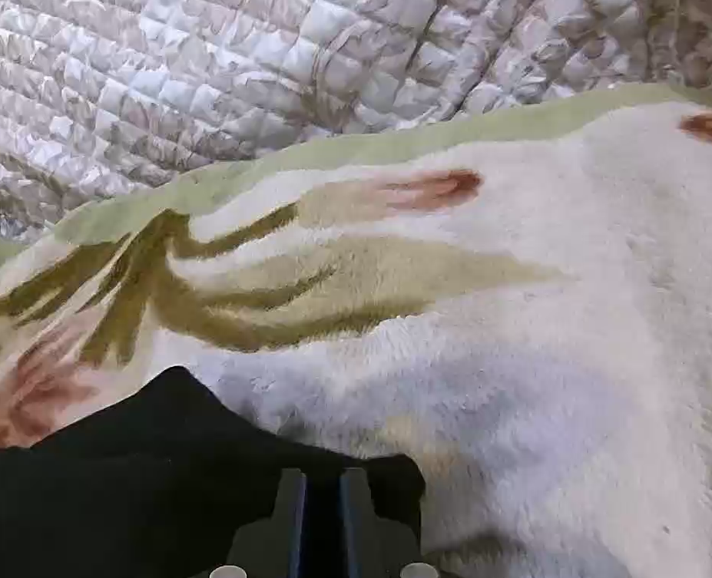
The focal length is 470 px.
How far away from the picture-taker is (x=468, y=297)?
0.169m

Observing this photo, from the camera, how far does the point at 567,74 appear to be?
0.311 m

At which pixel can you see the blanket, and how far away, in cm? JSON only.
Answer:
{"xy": [633, 312], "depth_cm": 14.6}

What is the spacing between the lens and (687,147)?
184mm

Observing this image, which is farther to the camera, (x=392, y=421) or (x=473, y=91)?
(x=473, y=91)

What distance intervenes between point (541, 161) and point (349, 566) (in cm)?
22.8

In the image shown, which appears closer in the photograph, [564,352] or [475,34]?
[564,352]

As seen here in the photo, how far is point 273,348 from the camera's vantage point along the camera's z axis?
0.190 metres

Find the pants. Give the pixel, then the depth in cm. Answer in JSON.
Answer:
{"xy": [140, 489], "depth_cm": 12.0}

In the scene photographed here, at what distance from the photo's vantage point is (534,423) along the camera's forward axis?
128 mm

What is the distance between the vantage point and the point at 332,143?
33.6cm

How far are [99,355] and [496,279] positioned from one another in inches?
8.68

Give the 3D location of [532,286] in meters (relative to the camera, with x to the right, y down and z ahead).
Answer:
(0.065, -0.002, 0.165)

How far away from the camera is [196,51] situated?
1.179ft

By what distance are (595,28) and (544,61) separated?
52 mm

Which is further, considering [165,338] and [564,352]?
[165,338]

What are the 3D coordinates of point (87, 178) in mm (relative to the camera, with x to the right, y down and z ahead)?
(-278, -128, 434)

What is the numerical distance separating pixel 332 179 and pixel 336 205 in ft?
0.121

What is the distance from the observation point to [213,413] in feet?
0.500
